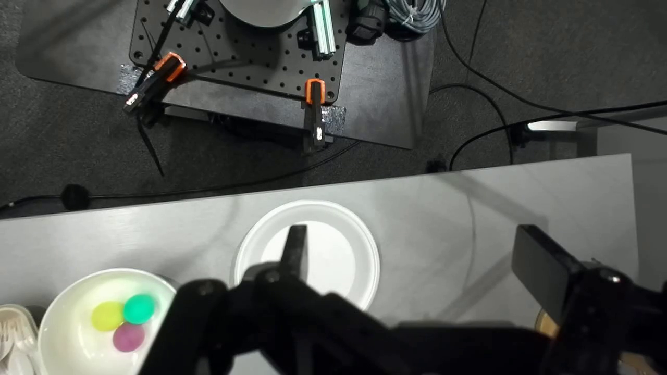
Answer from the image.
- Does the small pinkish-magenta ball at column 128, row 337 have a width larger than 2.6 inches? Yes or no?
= no
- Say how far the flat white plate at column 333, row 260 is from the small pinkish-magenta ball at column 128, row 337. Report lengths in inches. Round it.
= 12
